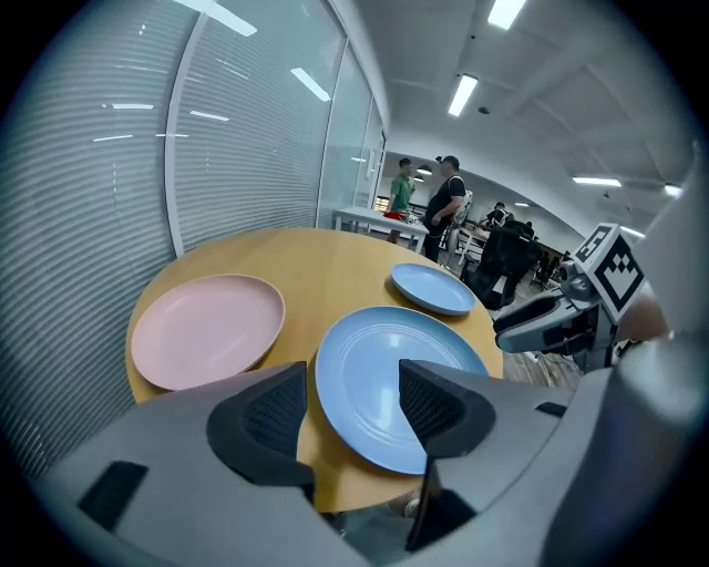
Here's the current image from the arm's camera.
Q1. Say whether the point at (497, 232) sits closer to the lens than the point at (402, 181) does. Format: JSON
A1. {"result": true}

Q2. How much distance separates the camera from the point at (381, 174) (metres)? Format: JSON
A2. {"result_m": 4.5}

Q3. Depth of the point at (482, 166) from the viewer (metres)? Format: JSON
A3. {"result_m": 3.4}

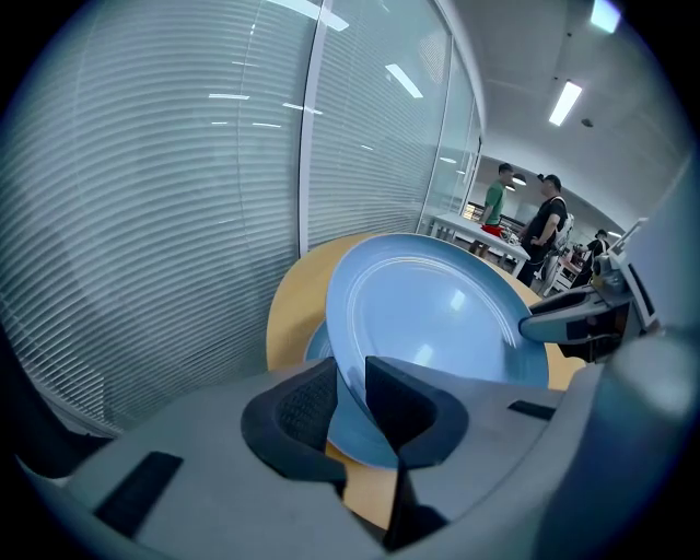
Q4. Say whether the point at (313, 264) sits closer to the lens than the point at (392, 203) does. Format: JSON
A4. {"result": true}

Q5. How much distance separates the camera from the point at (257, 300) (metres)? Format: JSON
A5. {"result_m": 0.5}

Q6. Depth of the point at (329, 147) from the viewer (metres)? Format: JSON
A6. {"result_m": 0.5}

